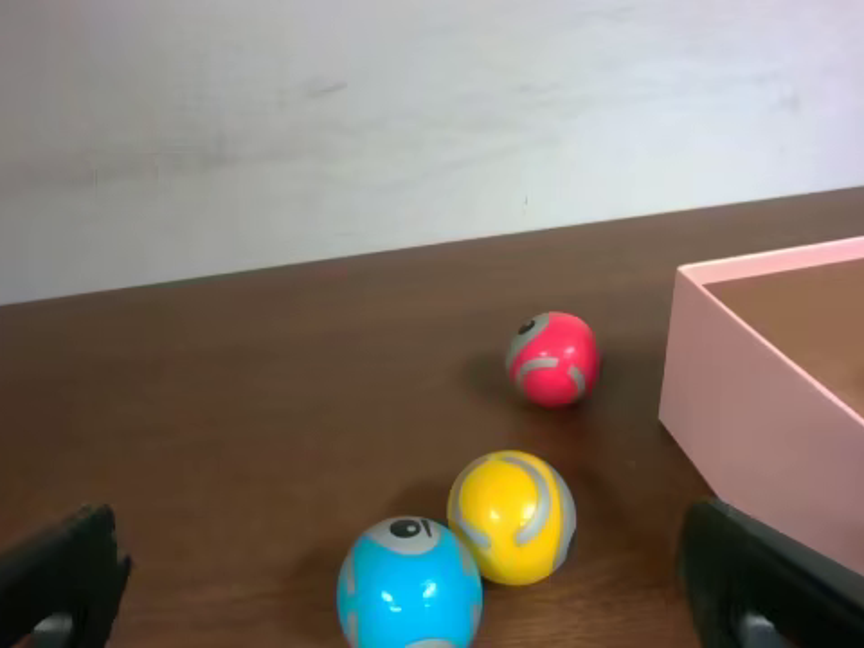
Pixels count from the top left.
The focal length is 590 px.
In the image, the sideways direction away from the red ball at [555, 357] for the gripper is left.
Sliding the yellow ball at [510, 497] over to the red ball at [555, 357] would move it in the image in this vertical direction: up.
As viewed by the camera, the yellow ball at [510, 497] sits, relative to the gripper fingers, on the right.
